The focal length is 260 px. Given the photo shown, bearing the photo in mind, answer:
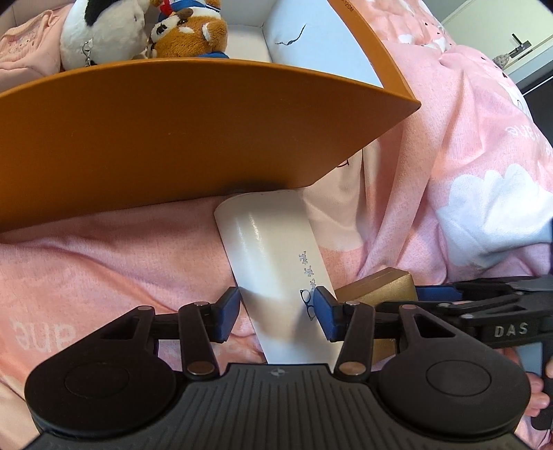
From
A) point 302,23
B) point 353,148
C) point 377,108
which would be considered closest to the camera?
point 377,108

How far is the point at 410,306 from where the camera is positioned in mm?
91

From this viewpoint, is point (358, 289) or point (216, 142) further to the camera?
point (358, 289)

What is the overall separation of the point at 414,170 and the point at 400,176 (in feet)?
0.043

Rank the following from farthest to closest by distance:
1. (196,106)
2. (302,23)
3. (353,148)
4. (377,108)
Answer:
(302,23) → (353,148) → (377,108) → (196,106)

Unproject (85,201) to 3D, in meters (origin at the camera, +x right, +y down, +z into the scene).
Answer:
(-0.106, -0.016, 0.113)

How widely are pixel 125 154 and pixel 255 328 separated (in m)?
0.120

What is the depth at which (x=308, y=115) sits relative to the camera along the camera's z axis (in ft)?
0.330

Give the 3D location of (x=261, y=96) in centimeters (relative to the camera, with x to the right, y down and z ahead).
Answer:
(-0.6, -4.7, 8.2)

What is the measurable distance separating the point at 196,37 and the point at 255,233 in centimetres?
14.2

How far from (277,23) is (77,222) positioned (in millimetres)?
258

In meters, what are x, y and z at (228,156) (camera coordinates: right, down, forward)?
(-0.024, -0.036, 0.120)

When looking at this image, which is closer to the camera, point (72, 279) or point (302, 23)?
point (72, 279)

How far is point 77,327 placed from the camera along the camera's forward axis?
4.07 inches

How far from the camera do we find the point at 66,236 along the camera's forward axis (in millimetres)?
119

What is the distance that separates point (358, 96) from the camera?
0.093m

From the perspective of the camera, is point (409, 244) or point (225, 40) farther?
point (409, 244)

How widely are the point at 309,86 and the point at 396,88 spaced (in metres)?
0.067

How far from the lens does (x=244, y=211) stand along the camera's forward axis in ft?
0.506

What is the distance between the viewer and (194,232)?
15.4cm

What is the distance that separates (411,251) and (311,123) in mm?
160

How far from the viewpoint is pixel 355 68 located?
0.449ft

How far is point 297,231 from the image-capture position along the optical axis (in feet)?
0.527
